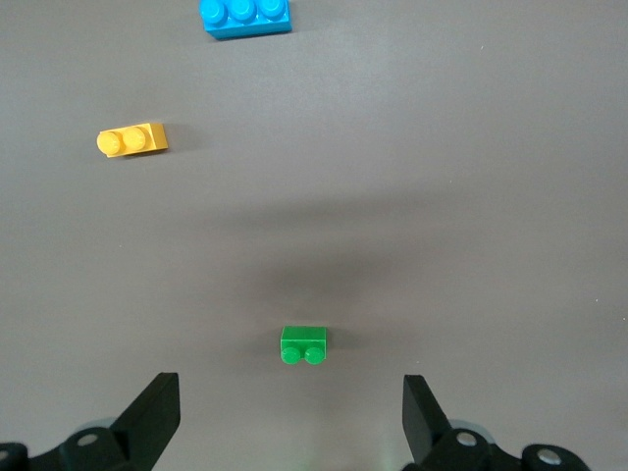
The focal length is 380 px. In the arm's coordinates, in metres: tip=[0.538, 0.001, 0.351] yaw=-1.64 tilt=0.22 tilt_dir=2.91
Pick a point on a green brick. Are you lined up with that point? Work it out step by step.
Green brick: at (301, 342)
Where the gripper would land: (318, 205)
Offset right in the image ≈ -0.026 m
Offset up in the image ≈ -0.181 m
Image right, in the arm's axes = (cos(yaw), sin(yaw)) = (cos(-1.64), sin(-1.64)) = (-0.069, -0.998)
Image up, in the arm's axes = (-sin(yaw), cos(yaw)) = (0.998, -0.069)
Move = offset right × image right + offset up × image up = -0.026 × (-0.069, -0.998) + (-0.181) × (0.998, -0.069) = (-0.179, 0.038) m
Goal = tip + move = (0.538, 0.001) + (-0.179, 0.038) = (0.359, 0.039) m
Distance to move = √((-0.179)² + 0.038²) = 0.183 m
Lined up (within 0.02 m)? 0.183 ≥ 0.02, so no
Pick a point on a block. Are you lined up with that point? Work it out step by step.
Block: at (228, 19)
Where the gripper would land: (318, 205)
Offset right in the image ≈ -0.092 m
Offset up in the image ≈ 0.214 m
Image right, in the arm's axes = (cos(yaw), sin(yaw)) = (cos(-1.64), sin(-1.64)) = (-0.069, -0.998)
Image up, in the arm's axes = (-sin(yaw), cos(yaw)) = (0.998, -0.069)
Move = offset right × image right + offset up × image up = -0.092 × (-0.069, -0.998) + 0.214 × (0.998, -0.069) = (0.220, 0.077) m
Goal = tip + move = (0.538, 0.001) + (0.220, 0.077) = (0.758, 0.078) m
Distance to move = √(0.220² + 0.077²) = 0.233 m
Lined up (within 0.02 m)? 0.233 ≥ 0.02, so no
